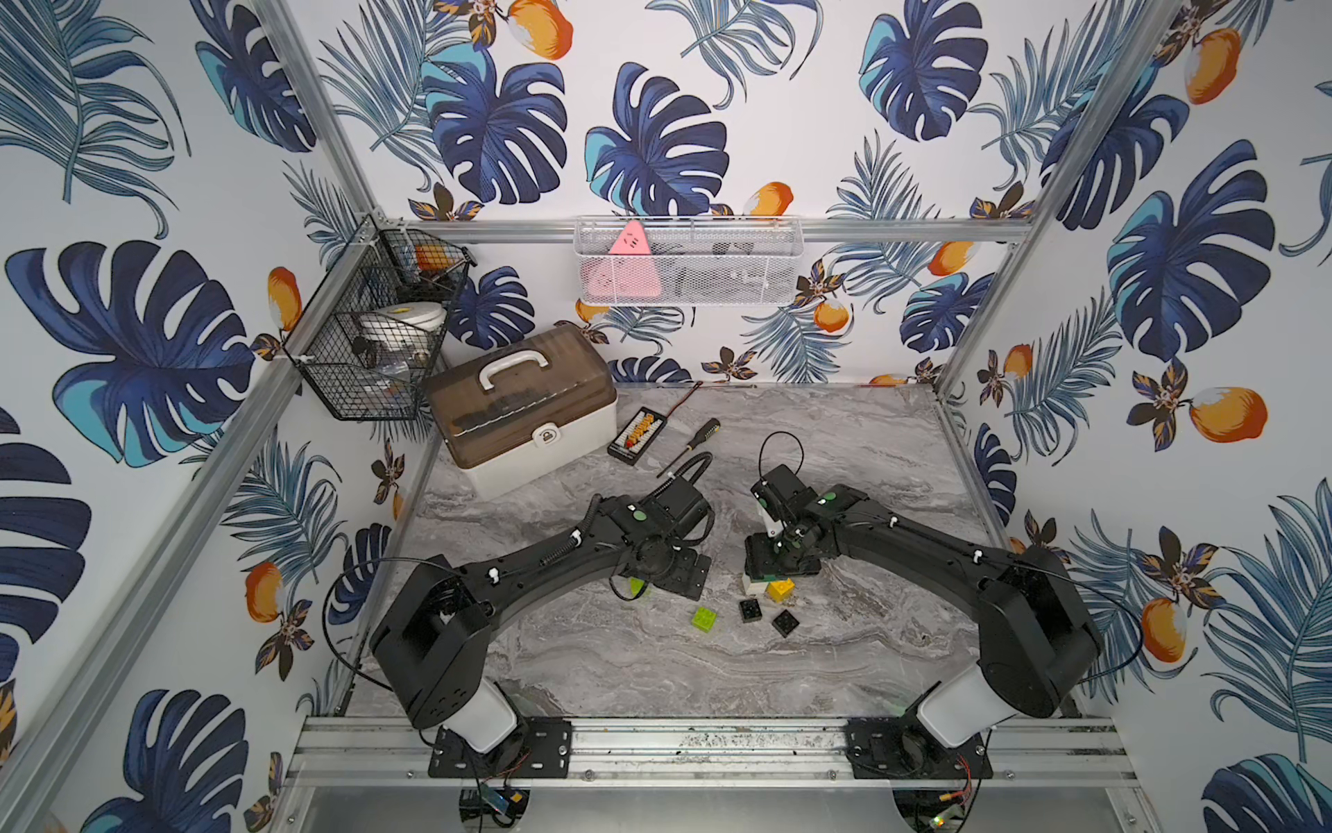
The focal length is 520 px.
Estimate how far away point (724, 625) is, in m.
0.881
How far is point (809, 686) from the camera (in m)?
0.822
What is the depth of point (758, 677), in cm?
82.9
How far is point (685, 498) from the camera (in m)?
0.664
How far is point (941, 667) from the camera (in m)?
0.839
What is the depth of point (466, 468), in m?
0.920
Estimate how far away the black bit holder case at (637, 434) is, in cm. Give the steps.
True span ≈ 13.4 cm
Endpoints: (619, 458), (655, 411)
Apparent span = √((655 − 619)² + (458 − 411)²) = 59 px
Distance from the camera = focal length × true span ÷ apparent span = 520 × 13.4 ÷ 59 = 118.1 cm
